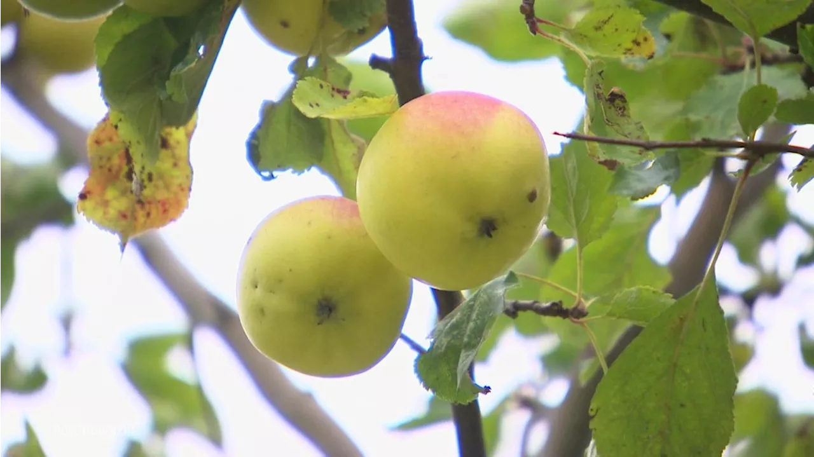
Depth check: which is nearer the camera, the green leaf @ <306, 136> or the apple @ <454, 189>?
The apple.
which of the surface at <411, 145> and the curled dry leaf @ <136, 178> does the camera see from farther away
The curled dry leaf @ <136, 178>.
Quick one: depth of the leaf stem @ <726, 224>?
Approximately 42.8 centimeters.
